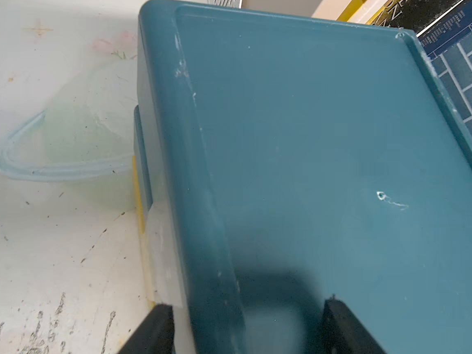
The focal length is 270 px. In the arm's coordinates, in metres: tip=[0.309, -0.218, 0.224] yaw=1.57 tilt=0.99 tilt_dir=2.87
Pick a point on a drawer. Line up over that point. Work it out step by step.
Drawer: pixel (331, 142)
Spot straight below the gripper: (247, 305)
Error right in the image ≈ 0.038 m
Error up in the image ≈ 0.062 m
Image right, in the arm's axes = (cos(yaw), sin(yaw)) = (cos(1.57), sin(1.57)) = (0.001, 1.000)
Image up, in the arm's axes = (-sin(yaw), cos(yaw)) = (-1.000, 0.001)
Move = error right × image right + error up × image up = 0.038 × (0.001, 1.000) + 0.062 × (-1.000, 0.001) = (-0.062, 0.038) m
Goal = tip + move = (0.309, -0.218) + (-0.062, 0.038) = (0.247, -0.180) m
Length of the move = √((-0.062)² + 0.038²) = 0.073 m
Lined up before moving (within 0.02 m)? 0.073 ≥ 0.02, so no
